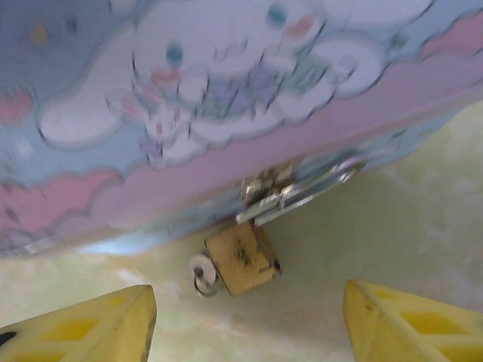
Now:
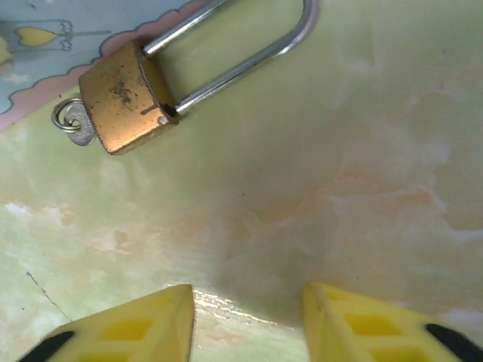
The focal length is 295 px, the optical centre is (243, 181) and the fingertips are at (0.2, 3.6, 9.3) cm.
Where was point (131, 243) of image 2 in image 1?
[247, 326]
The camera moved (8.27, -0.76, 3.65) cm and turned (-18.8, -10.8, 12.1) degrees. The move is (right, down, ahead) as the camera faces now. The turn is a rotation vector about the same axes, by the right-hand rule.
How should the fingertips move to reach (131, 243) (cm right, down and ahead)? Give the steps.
In image 1: (247, 326)
Lens distortion: small
Without the rotation = (247, 326) rotated by (18.8, 10.8, -12.1) degrees = (319, 213)
Disparity in x = 319 − 131 = 188 px
Pixels from centre = 319 − 243 = 76 px
Depth = (focal length × move right − pixels from centre × move ahead) / disparity = (295 × 8.27 − 76 × 3.65) / 188 = (2439.65 − 277.4) / 188 = 2162.25 / 188 = 11.5 cm
Right of the camera = (x − centre x) × depth / focal length = (131 − 243) × 11.5 / 295 = -4.4 cm
Down from the camera = (y − centre y) × depth / focal length = (243 − 181) × 11.5 / 295 = 2.4 cm
Offset = (right, down, depth) − fingertips = (-4.4, 2.4, 11.5) − (0.2, 3.6, 9.3) = (-4.6, -1.2, 2.2) cm
Between the fingers? no
